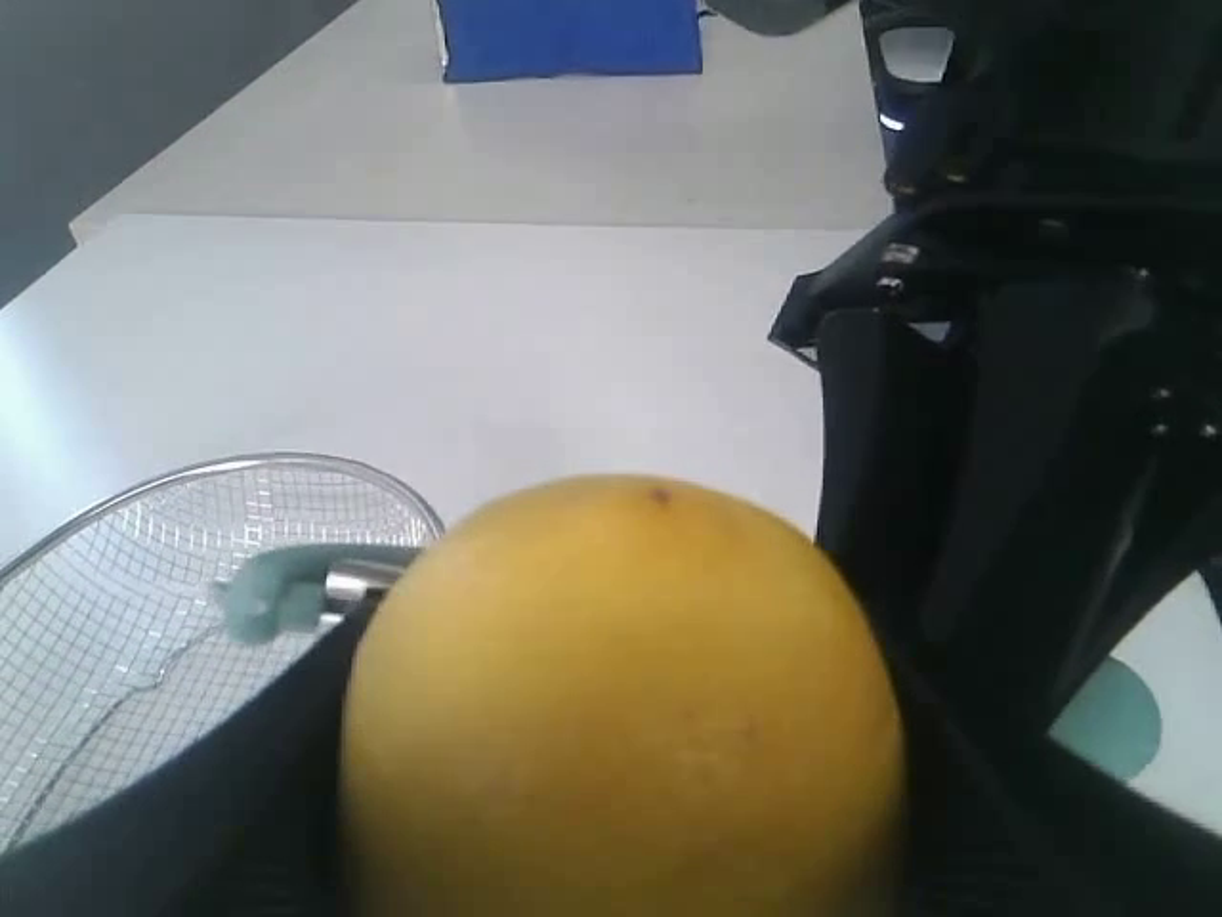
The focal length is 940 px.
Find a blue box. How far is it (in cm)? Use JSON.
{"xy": [499, 39], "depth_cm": 106.0}
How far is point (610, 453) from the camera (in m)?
0.523
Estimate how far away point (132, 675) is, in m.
0.412
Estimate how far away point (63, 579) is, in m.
0.408
